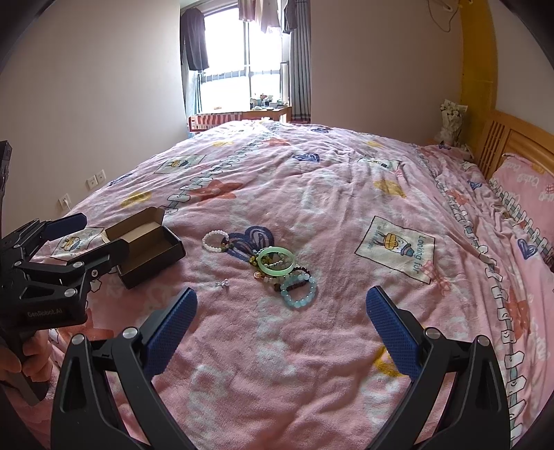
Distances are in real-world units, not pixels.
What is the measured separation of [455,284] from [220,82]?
3.37 m

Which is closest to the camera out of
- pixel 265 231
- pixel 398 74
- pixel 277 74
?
pixel 265 231

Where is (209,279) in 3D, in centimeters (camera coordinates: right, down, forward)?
(-13.4, 9.8, 38.6)

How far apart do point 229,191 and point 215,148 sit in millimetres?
454

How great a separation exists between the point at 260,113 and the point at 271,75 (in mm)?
854

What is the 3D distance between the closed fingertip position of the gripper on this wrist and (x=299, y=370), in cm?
20.3

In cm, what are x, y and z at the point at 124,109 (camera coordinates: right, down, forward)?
(-131.7, -100.9, 124.3)

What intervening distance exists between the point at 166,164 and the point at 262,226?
63.2 centimetres

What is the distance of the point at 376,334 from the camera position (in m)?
0.29

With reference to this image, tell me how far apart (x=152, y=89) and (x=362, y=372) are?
7.628ft

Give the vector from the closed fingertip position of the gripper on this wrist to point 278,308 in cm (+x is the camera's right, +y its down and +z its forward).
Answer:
(-0.2, 9.9, 21.4)

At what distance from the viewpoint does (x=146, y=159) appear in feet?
5.48

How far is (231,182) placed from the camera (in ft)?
2.20

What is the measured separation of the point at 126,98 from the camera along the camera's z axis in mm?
1205

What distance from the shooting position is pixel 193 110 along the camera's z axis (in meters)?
2.65

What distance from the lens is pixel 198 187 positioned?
0.65 metres

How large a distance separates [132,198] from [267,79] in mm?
2562

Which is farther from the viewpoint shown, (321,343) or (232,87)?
(232,87)

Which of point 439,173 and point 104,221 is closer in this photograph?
point 104,221

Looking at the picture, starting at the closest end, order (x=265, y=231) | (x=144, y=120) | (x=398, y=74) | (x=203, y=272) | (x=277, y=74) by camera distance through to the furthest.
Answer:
(x=203, y=272) → (x=265, y=231) → (x=398, y=74) → (x=144, y=120) → (x=277, y=74)

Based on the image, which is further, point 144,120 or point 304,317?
point 144,120

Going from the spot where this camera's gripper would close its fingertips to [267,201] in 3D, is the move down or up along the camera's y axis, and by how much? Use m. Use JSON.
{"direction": "up", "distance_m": 0.109}

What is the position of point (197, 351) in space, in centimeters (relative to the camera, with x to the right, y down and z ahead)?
(-12.3, 18.8, 26.8)

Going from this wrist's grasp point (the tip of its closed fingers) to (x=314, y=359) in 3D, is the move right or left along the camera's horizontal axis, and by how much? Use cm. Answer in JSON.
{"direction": "right", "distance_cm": 5.1}

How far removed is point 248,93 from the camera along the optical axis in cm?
251.3

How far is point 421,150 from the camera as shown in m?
1.06

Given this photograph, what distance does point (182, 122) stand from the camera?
6.502 feet
